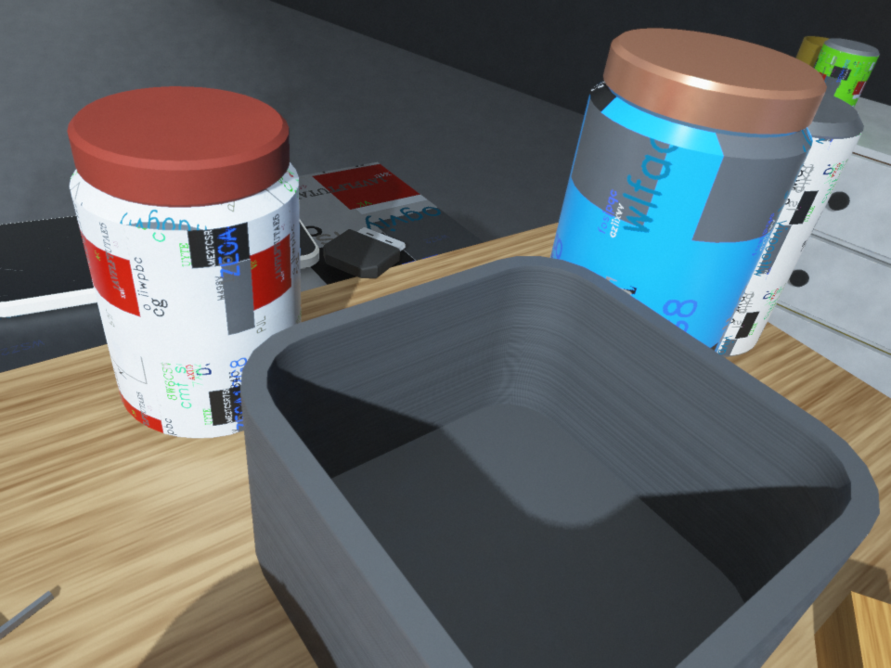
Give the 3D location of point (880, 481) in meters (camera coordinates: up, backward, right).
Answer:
(-0.062, -0.288, 0.184)

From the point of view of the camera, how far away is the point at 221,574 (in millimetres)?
220

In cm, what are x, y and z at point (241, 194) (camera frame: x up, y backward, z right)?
(4.3, -20.9, -6.2)

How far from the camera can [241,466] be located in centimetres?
25.5

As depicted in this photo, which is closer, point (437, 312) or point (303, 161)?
point (437, 312)

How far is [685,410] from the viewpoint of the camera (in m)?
0.230

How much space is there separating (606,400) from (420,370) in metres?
0.072

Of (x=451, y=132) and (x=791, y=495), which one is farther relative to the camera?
(x=451, y=132)

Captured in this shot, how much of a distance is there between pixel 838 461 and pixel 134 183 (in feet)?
0.702

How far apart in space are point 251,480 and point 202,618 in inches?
1.91

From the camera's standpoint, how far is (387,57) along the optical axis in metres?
3.304

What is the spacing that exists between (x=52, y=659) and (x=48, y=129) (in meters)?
2.500

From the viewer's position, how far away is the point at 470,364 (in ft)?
0.874

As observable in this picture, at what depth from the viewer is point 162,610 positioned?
0.208 metres

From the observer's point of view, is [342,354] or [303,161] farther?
[303,161]

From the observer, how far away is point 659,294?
0.815 ft

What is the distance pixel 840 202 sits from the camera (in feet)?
3.179
